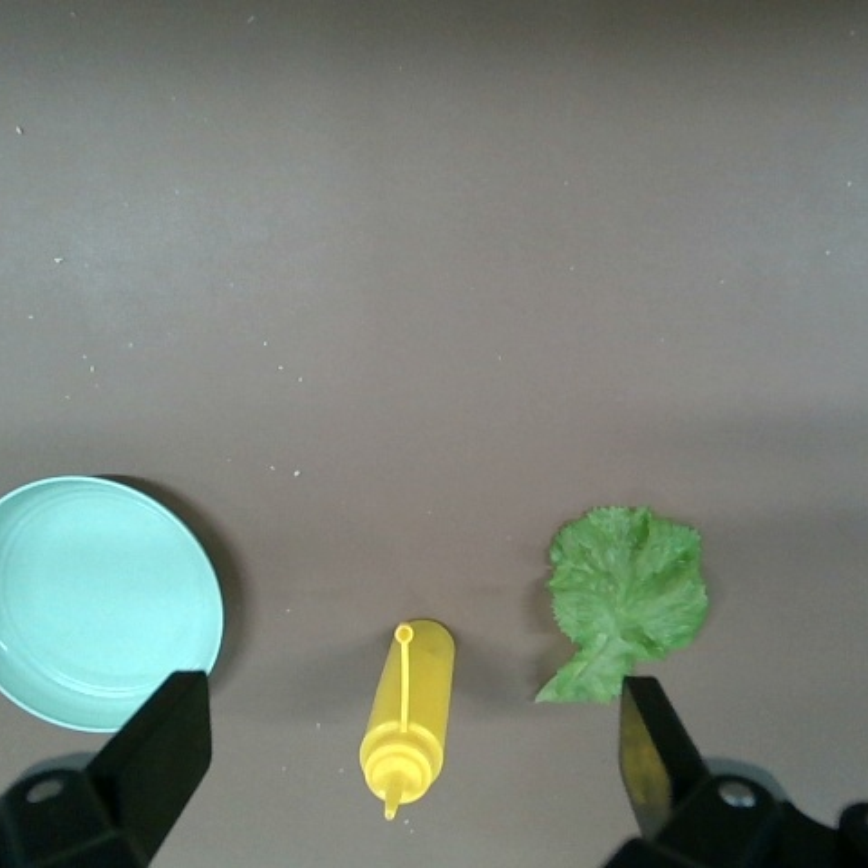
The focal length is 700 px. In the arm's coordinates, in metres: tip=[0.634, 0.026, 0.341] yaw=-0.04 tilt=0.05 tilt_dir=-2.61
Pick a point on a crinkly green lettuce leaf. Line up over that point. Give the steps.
Crinkly green lettuce leaf: pixel (624, 597)
Going straight down, the gripper lands at: (467, 452)
Offset right in the image ≈ 0.113 m
Offset up in the image ≈ -0.105 m
Image right, in the arm's axes = (cos(yaw), sin(yaw)) = (cos(-0.04), sin(-0.04)) = (0.999, -0.040)
Image up, in the arm's axes = (-sin(yaw), cos(yaw)) = (0.040, 0.999)
Move = offset right × image right + offset up × image up = 0.113 × (0.999, -0.040) + (-0.105) × (0.040, 0.999) = (0.109, -0.109) m
Goal = tip + move = (0.634, 0.026) + (0.109, -0.109) = (0.743, -0.083) m
Length of the move = √(0.109² + (-0.109)²) = 0.154 m
Lined up already (within 0.02 m)? 0.154 ≥ 0.02, so no
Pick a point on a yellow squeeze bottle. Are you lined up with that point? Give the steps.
Yellow squeeze bottle: pixel (405, 709)
Going straight down, the gripper lands at: (467, 452)
Offset right in the image ≈ -0.032 m
Offset up in the image ≈ -0.125 m
Image right, in the arm's axes = (cos(yaw), sin(yaw)) = (cos(-0.04), sin(-0.04)) = (0.999, -0.040)
Image up, in the arm's axes = (-sin(yaw), cos(yaw)) = (0.040, 0.999)
Move = offset right × image right + offset up × image up = -0.032 × (0.999, -0.040) + (-0.125) × (0.040, 0.999) = (-0.037, -0.124) m
Goal = tip + move = (0.634, 0.026) + (-0.037, -0.124) = (0.597, -0.098) m
Length of the move = √((-0.037)² + (-0.124)²) = 0.129 m
Lined up (within 0.02 m)? 0.129 ≥ 0.02, so no
